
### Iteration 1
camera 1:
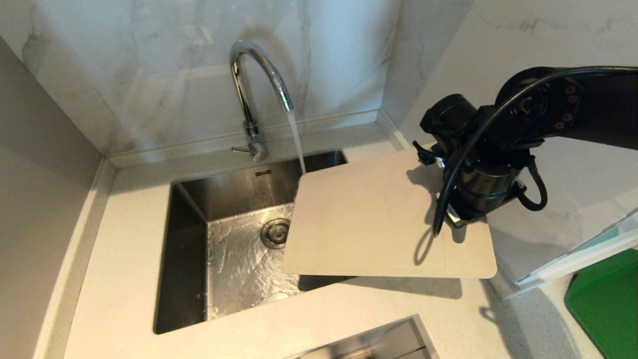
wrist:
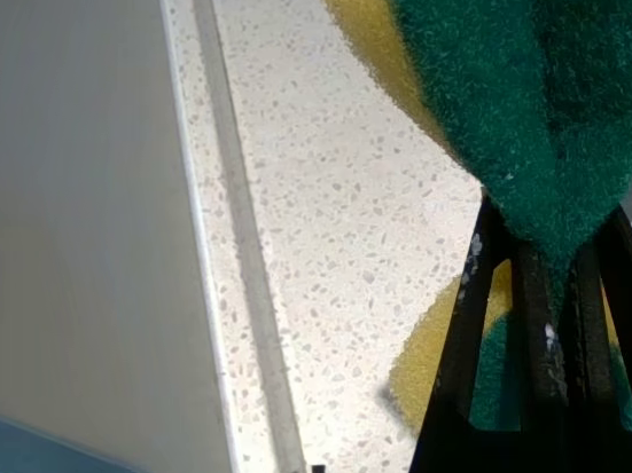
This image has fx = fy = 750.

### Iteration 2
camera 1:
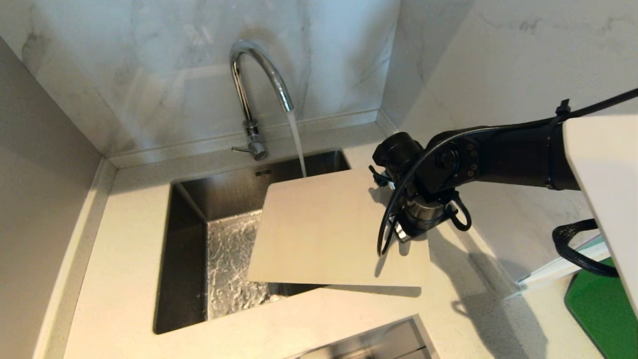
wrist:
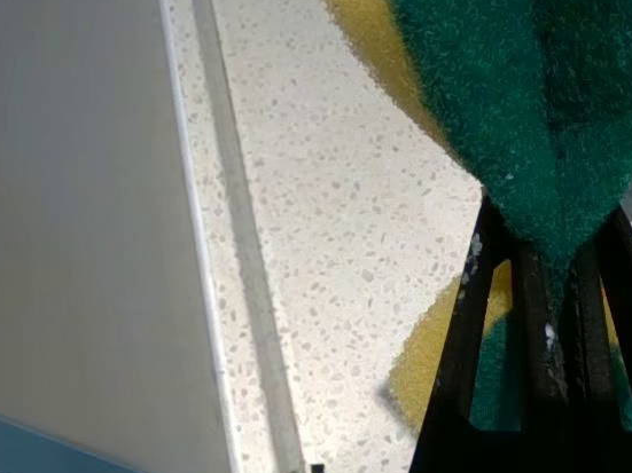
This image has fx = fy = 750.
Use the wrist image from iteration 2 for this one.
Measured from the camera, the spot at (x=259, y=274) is 340 millimeters away.
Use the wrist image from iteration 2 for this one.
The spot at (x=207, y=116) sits 352 millimeters from the camera.
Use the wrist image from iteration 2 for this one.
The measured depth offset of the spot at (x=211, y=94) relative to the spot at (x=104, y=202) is 130 millimeters.
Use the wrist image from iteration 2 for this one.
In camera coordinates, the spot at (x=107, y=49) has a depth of 282 millimeters.
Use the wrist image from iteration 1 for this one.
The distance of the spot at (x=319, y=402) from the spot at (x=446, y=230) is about 96 millimeters.
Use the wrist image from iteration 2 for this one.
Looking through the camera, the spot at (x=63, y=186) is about 212 millimeters away.
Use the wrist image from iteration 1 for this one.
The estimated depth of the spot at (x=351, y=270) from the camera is 347 millimeters.
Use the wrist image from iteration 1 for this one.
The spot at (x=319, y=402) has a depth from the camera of 322 millimeters.
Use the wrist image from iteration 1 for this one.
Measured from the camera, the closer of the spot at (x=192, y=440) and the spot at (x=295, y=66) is the spot at (x=192, y=440).
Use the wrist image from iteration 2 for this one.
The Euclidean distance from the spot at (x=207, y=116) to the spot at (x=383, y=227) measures 93 millimeters.
